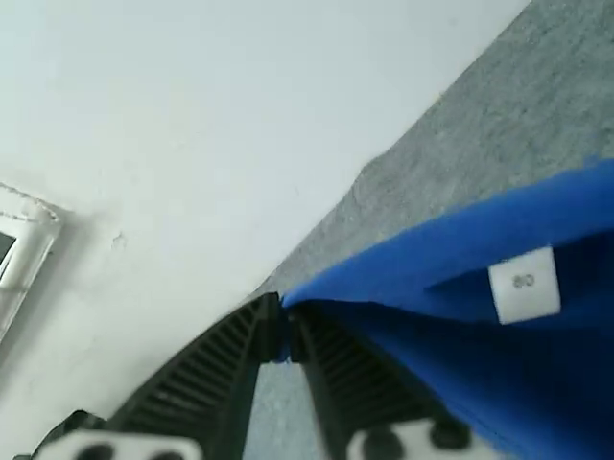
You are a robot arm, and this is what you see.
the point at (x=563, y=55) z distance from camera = 0.340 m.
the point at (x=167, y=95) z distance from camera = 0.438 m.
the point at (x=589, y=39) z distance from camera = 0.326 m.
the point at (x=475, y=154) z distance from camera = 0.371 m.
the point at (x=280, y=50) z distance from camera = 0.423 m.
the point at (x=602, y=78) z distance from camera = 0.301 m.
